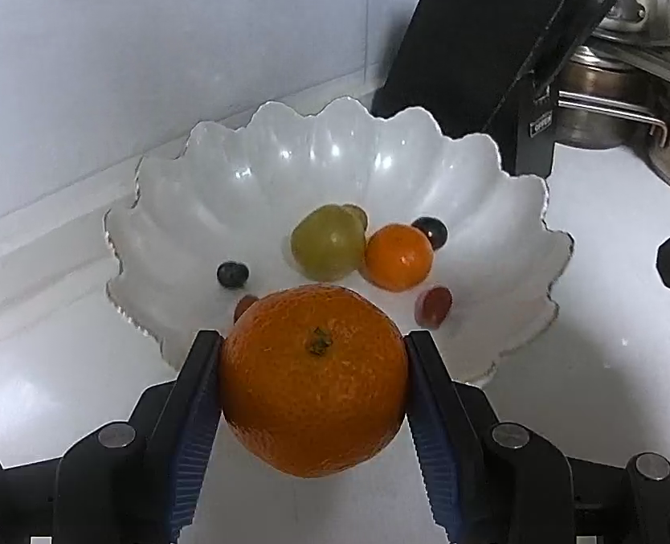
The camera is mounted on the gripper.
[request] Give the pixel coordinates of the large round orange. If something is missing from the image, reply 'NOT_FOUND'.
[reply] (x=312, y=378)
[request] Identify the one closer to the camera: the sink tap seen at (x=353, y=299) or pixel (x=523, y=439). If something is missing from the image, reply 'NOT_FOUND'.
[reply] NOT_FOUND
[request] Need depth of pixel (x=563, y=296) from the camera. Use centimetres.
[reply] 33.7
